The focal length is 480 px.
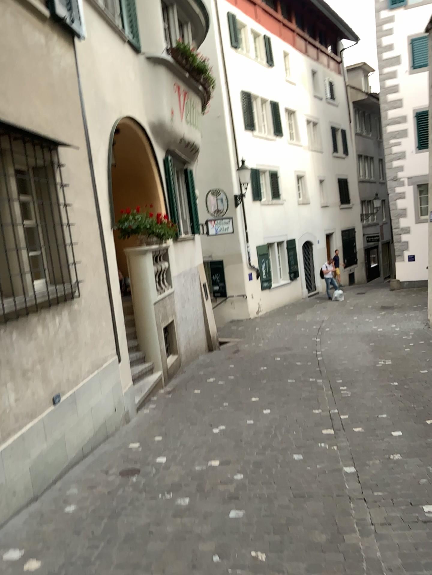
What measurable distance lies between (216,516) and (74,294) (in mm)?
2487

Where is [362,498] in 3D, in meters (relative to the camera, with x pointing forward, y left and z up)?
(3.36, -1.01, -1.49)

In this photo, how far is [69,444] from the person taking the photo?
436cm

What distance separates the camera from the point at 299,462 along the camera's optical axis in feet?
13.4

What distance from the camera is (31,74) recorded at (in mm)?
4332

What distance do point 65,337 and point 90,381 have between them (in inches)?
26.1

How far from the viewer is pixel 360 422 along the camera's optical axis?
4953mm

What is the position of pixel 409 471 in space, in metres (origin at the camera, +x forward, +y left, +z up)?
(3.72, -1.49, -1.44)

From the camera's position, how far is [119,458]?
14.8 ft

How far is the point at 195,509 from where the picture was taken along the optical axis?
3363 mm

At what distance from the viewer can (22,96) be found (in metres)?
4.14

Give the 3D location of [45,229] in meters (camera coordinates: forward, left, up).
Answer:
(4.27, 1.52, 0.50)

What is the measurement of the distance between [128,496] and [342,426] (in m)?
2.29

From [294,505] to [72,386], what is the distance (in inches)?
89.9

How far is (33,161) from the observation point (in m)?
4.21

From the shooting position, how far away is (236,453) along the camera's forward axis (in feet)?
14.4
